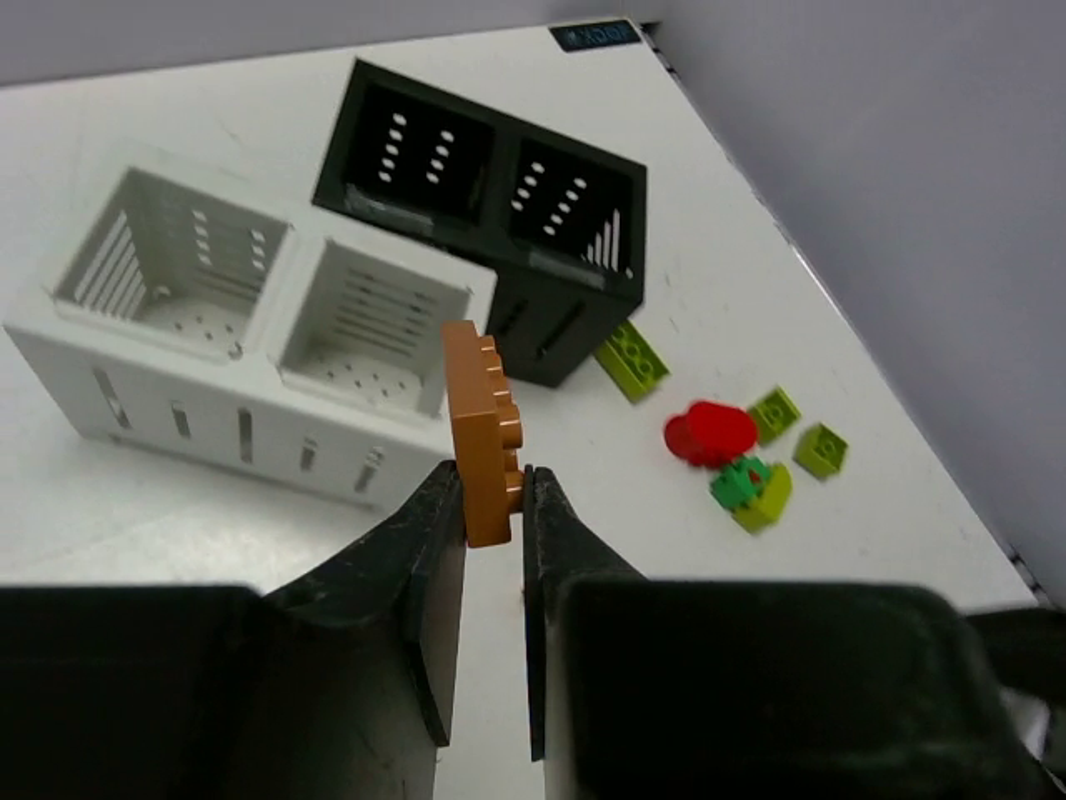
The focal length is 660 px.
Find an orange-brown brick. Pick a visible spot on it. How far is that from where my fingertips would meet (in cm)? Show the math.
Where the fingertips would meet: at (497, 480), depth: about 14.9 cm
Orange-brown brick: at (483, 430), depth: about 13.3 cm
Forward = object depth - fingertip depth = 13.3 - 14.9 = -1.6 cm
Right of the fingertips: about -0.2 cm
Down from the fingertips: about -1.2 cm
Total distance = sqrt(forward^2 + right^2 + down^2) = sqrt((-1.6)^2 + (-0.2)^2 + (-1.2)^2) = 2.0 cm
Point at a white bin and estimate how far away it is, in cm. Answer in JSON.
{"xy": [217, 425], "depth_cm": 31.3}
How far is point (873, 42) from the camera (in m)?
0.572
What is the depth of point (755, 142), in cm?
69.5
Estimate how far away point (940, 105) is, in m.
0.549
